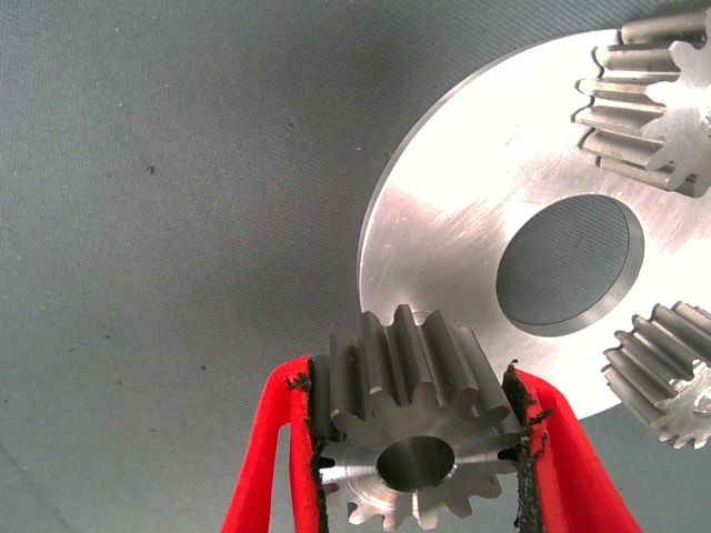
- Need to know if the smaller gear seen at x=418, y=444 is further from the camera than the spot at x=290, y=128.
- no
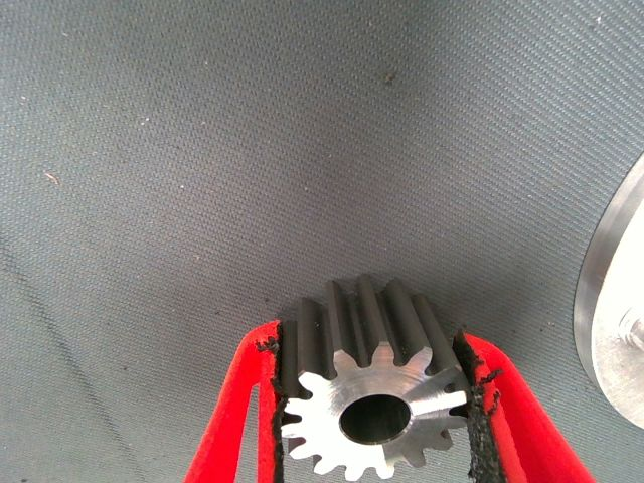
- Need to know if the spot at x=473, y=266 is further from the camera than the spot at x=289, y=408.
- yes
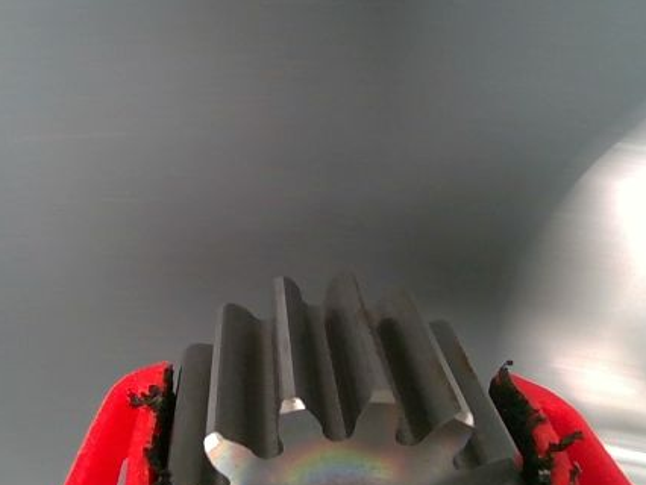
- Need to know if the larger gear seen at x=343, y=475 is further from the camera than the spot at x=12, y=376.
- no
